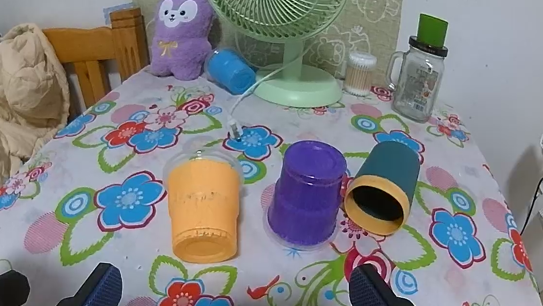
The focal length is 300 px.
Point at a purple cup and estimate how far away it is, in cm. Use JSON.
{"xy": [308, 194], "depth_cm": 23.3}
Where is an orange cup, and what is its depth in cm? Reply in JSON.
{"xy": [203, 209], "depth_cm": 23.4}
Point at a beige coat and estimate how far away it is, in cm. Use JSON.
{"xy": [9, 124], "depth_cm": 58.4}
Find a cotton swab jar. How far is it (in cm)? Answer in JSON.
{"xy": [361, 73], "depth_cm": 49.4}
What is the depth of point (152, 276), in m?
0.247
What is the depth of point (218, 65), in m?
0.502
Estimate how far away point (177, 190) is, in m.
0.249
